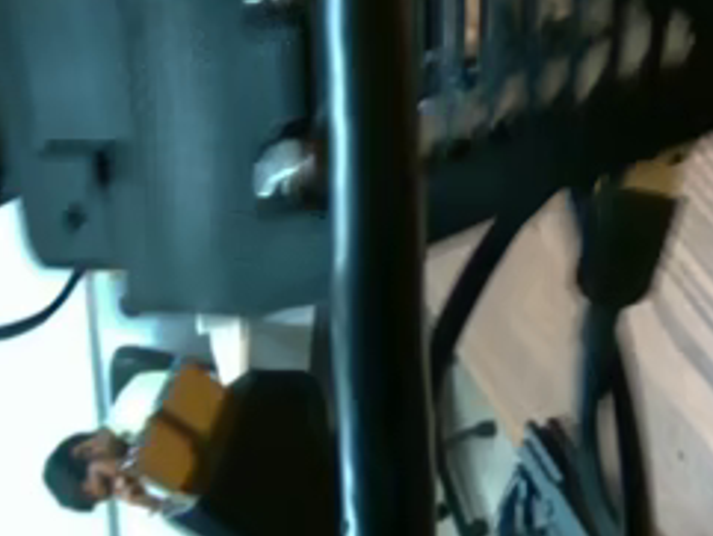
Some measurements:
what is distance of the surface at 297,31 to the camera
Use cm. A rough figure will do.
10 centimeters
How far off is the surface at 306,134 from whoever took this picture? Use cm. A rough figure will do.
10 centimeters
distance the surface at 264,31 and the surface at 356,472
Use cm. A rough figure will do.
5 centimeters
